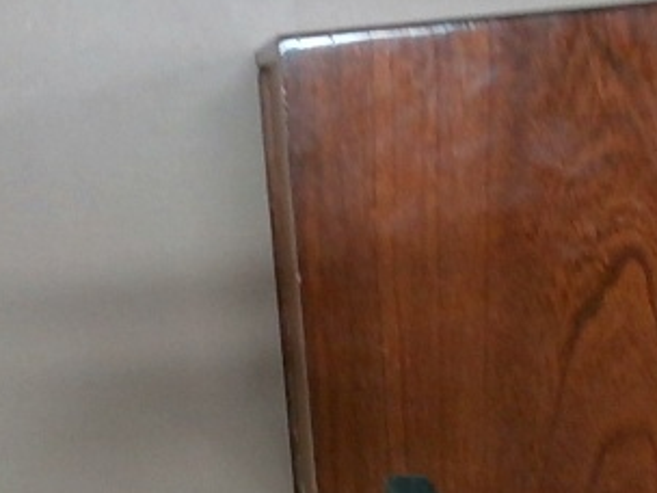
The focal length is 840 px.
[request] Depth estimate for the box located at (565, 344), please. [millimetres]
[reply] around 423 mm
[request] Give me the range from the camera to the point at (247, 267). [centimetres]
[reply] around 60.3 cm
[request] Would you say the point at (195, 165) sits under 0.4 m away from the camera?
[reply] no
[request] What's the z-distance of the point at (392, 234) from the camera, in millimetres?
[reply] around 400 mm
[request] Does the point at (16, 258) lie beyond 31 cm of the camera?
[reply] yes
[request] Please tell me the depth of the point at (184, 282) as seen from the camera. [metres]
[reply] around 0.598 m
